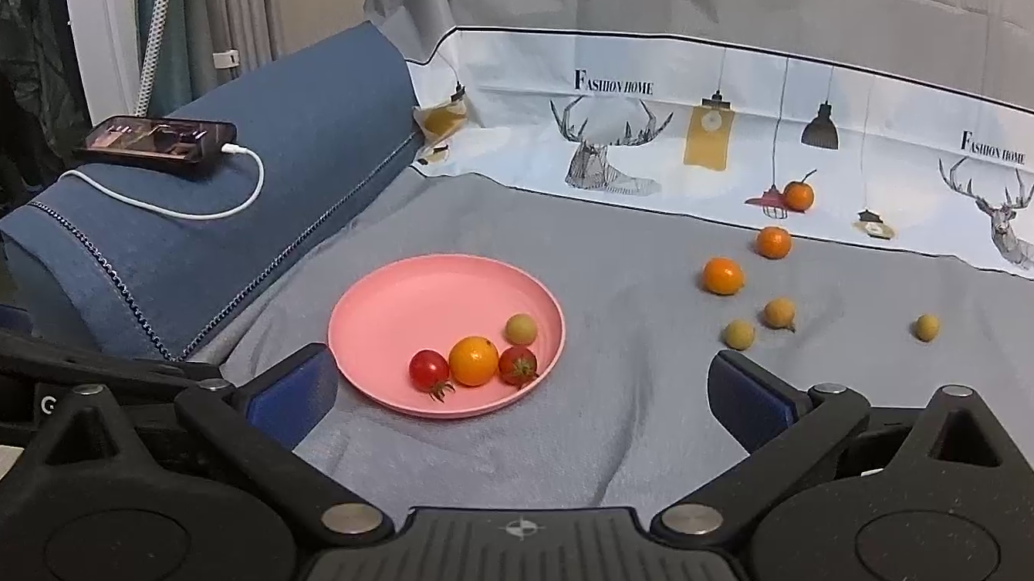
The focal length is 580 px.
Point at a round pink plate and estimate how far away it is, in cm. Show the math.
Pixel: (420, 303)
Edges: (327, 336), (564, 336)
Size in the image = 564 - 327 = 237 px
Actual size: about 19.8 cm
Depth = focal length * actual size / size in the image = 580 * 19.8 / 237 = 48.5 cm
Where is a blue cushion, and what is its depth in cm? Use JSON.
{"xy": [326, 115], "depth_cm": 61.2}
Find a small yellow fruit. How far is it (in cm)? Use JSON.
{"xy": [737, 334], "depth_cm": 48.2}
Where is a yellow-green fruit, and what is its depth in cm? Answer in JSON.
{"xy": [925, 327], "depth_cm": 47.0}
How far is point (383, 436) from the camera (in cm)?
39.3
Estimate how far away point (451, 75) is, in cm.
78.2
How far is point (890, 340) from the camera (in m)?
0.47
